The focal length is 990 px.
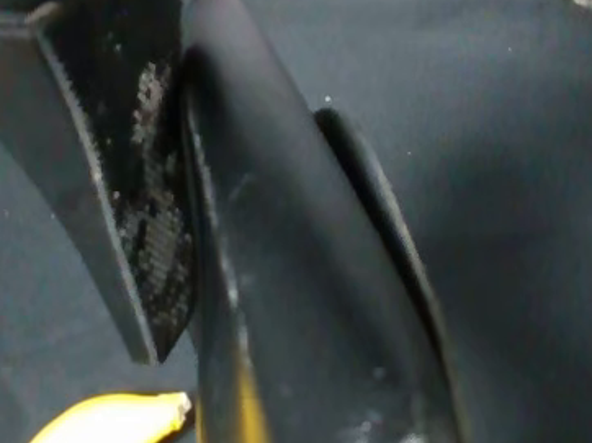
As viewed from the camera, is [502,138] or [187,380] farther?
[502,138]

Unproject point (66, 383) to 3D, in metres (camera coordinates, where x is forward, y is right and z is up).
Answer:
(0.386, -0.090, -0.063)

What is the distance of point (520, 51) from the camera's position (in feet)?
1.508

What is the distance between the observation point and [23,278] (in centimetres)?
41.2

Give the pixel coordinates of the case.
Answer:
(301, 389)

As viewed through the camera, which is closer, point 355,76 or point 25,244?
point 25,244

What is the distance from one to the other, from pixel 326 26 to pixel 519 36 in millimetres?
89

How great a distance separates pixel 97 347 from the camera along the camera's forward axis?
0.394 meters

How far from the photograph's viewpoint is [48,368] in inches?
15.34

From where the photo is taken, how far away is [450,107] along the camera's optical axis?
44.6 centimetres

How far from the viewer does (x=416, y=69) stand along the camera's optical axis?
0.458 metres

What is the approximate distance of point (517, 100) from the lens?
1.463ft

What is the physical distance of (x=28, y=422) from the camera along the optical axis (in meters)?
0.378

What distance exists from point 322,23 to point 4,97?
360 millimetres

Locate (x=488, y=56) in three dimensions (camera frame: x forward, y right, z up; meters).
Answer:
(0.460, 0.088, 0.075)

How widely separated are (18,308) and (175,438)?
89 millimetres

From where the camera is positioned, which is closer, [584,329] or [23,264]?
[584,329]

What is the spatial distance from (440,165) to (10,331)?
7.56 inches
